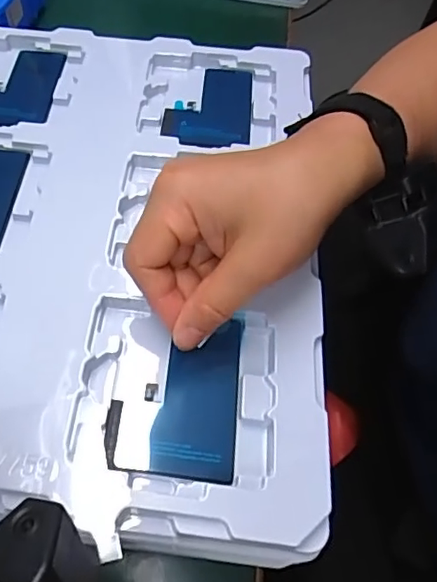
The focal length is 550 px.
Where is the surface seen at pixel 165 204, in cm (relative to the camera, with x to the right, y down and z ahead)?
(-2.4, -3.9, 24.0)

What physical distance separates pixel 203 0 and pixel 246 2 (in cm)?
4.7

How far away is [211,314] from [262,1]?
0.440m

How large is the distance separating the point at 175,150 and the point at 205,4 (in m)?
0.322

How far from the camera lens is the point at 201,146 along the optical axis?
346mm

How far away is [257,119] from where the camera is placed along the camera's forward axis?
1.196 feet

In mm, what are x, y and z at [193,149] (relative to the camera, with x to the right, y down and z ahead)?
(-16, -91, 341)

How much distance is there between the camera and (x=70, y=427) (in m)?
0.261

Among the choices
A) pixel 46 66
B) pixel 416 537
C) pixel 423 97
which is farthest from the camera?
pixel 416 537

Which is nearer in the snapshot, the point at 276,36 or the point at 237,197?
the point at 237,197

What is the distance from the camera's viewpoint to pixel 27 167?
33.2 cm

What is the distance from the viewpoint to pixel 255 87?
0.383 metres

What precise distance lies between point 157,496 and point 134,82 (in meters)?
0.261

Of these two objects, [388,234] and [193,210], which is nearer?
[193,210]

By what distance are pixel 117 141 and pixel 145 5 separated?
328 mm

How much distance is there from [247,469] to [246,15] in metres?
0.492

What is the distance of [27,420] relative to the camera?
257mm

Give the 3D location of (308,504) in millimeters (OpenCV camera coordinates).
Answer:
(37, 88, 252)

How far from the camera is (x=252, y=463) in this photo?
0.890ft

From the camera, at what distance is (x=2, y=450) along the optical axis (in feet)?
0.818

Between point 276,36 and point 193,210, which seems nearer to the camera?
point 193,210

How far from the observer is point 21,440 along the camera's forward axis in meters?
0.253

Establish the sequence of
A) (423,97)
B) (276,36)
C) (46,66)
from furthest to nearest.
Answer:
(276,36) → (46,66) → (423,97)
